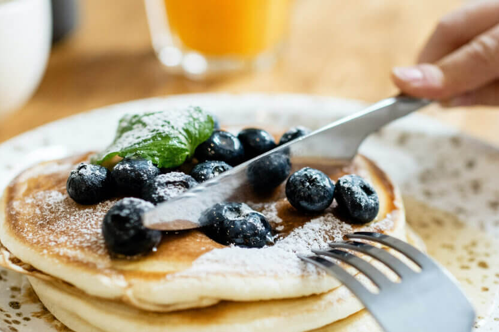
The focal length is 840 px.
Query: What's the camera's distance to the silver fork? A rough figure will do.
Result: Approx. 0.20 m.
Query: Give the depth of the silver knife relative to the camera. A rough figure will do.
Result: Approx. 0.26 m.
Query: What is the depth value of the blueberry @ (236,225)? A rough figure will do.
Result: Approx. 0.22 m.
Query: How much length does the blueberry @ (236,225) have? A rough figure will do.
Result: Approx. 0.02 m.
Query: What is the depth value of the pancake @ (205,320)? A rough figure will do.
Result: Approx. 0.21 m.
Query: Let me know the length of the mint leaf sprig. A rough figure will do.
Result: Approx. 0.04 m.
